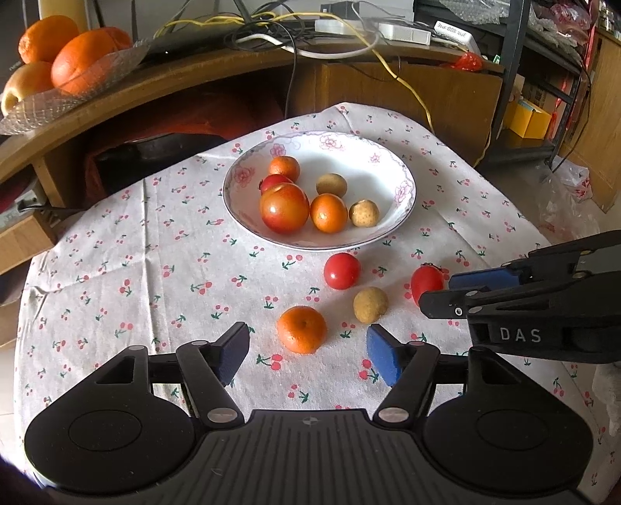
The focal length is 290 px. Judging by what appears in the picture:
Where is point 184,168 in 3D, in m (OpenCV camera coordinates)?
(-0.157, -0.118, 0.327)

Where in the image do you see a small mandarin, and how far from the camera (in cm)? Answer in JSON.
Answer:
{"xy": [302, 328], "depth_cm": 17.9}

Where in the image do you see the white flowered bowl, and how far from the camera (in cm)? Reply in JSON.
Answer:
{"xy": [403, 186], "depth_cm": 25.9}

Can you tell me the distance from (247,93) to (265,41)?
0.163 meters

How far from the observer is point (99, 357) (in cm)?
18.1

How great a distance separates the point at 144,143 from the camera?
34.9cm

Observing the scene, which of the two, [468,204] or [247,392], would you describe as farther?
[468,204]

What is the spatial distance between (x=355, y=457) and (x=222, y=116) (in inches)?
16.63

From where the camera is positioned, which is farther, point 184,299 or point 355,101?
point 355,101

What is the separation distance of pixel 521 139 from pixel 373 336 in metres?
1.041

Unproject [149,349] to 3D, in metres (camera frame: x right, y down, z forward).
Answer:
(-0.121, 0.066, 0.190)

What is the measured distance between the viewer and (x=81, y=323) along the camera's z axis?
198 mm

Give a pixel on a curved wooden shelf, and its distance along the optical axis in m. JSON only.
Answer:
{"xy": [193, 78], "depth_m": 0.258}

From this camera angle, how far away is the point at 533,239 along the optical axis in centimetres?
25.0

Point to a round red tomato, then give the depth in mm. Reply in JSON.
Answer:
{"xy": [342, 270], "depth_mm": 212}

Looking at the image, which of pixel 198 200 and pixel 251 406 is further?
pixel 198 200

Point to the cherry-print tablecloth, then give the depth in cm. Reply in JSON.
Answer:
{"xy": [155, 272], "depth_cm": 23.5}

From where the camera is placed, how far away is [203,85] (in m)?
0.389

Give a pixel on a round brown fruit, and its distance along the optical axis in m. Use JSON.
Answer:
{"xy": [370, 305], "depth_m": 0.192}

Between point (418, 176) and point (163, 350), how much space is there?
314mm

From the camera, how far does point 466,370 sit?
78 millimetres

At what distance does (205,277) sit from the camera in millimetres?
233

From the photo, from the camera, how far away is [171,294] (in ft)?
0.726
